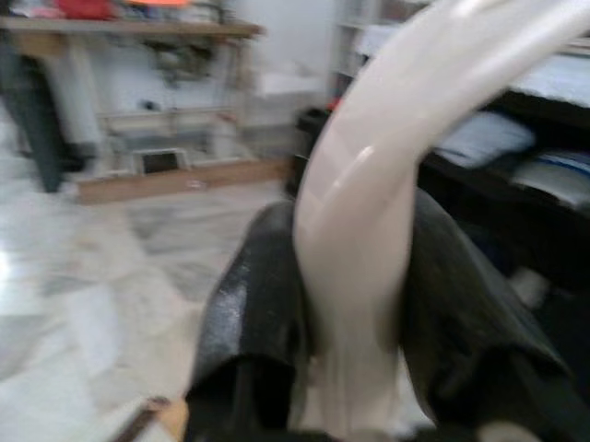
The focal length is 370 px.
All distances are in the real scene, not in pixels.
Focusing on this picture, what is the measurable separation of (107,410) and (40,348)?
298mm

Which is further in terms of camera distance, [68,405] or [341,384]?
[68,405]

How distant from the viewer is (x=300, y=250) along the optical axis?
2.68 inches

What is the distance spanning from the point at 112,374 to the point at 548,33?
1131 mm

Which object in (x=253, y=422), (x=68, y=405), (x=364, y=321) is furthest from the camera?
(x=68, y=405)

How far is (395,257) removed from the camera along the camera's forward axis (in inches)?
2.57

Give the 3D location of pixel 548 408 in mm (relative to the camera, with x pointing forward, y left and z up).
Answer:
(77, -53, -40)

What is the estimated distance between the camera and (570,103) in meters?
0.95

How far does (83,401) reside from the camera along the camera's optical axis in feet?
2.98

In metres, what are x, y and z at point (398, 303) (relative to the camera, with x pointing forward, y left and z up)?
(0.070, -0.020, -0.017)

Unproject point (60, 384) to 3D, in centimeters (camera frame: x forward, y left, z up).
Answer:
(94.0, 58.7, -42.9)

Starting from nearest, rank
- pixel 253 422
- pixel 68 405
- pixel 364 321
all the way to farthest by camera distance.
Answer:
pixel 364 321 → pixel 253 422 → pixel 68 405

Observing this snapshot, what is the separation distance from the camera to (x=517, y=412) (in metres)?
0.08

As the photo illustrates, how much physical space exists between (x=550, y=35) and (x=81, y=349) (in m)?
1.21

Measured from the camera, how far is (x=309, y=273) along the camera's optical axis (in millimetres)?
67

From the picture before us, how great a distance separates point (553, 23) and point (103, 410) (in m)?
1.09

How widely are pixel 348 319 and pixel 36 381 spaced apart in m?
1.17

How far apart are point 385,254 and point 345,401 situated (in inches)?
1.44

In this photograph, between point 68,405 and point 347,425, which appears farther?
point 68,405

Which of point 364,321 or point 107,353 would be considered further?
point 107,353

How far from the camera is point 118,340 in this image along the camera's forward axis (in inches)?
41.63

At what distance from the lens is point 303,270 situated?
0.222 ft

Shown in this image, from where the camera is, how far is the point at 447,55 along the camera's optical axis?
8.6 cm
